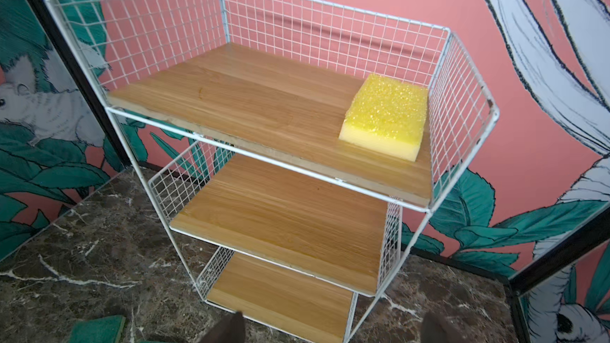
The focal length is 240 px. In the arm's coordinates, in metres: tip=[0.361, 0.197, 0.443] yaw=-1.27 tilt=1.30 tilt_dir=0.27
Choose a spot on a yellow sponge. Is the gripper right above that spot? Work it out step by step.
Yellow sponge: pixel (383, 125)
Where the gripper would land: below the picture
Gap right in the picture ≈ 0.046 m
Gap up in the picture ≈ 0.144 m
Picture right, in the arm's axes = (cos(yaw), sin(yaw)) = (cos(-1.27), sin(-1.27)) = (0.296, -0.955)
Picture up, in the arm's axes = (-sin(yaw), cos(yaw)) = (0.955, 0.296)
Move = gap right × picture right + gap up × picture up = 0.046 × (0.296, -0.955) + 0.144 × (0.955, 0.296) = (0.151, -0.001) m
New position = tip + move = (0.361, 0.197) + (0.151, -0.001) = (0.512, 0.196) m
Length of the move = √(0.151² + (-0.001)²) = 0.151 m
Lined up (within 0.02 m)? 0.151 ≥ 0.02, so no
